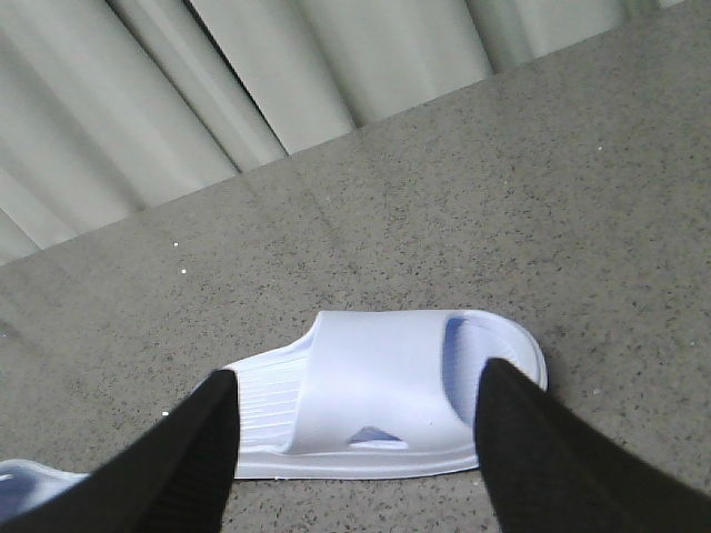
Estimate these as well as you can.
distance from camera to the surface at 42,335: 24.3 in
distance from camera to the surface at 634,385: 10.7 in
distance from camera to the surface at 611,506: 2.5 in
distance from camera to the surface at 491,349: 12.0 in
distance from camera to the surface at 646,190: 14.5 in
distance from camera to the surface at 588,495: 2.6 in
